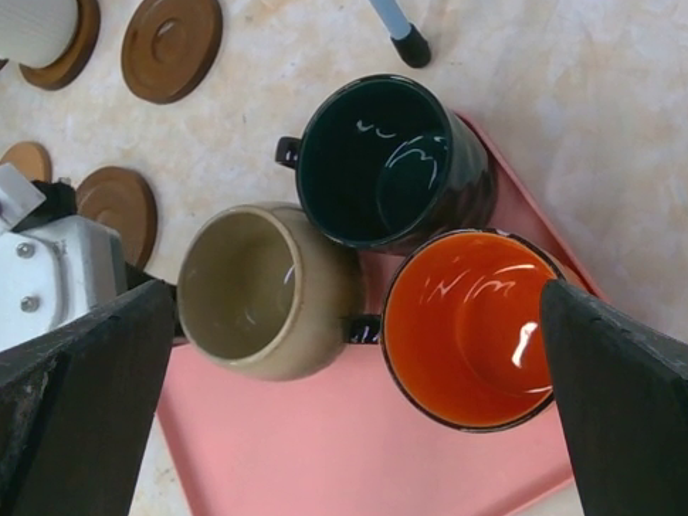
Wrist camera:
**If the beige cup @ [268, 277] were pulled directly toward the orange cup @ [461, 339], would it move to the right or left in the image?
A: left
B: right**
B

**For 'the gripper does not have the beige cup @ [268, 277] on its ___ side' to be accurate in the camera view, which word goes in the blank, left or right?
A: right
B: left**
A

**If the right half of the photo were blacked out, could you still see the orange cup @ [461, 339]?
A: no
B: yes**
A

